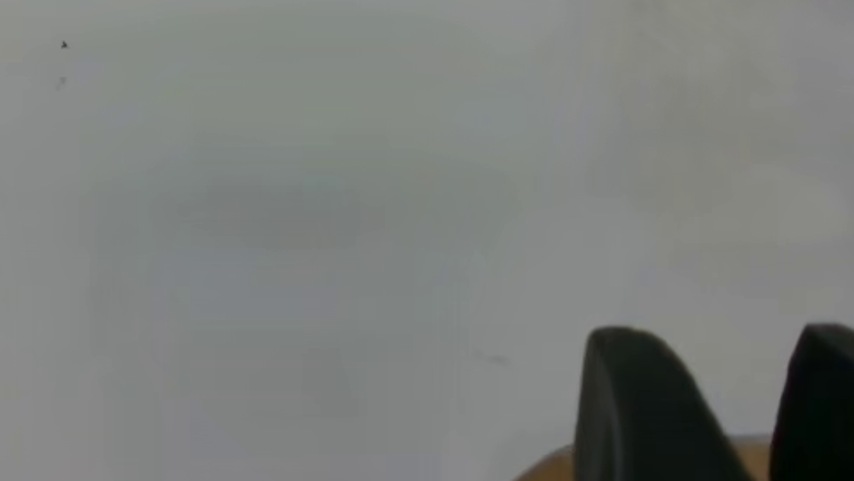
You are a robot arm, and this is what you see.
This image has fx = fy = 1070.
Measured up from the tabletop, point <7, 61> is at 0.0 inches.
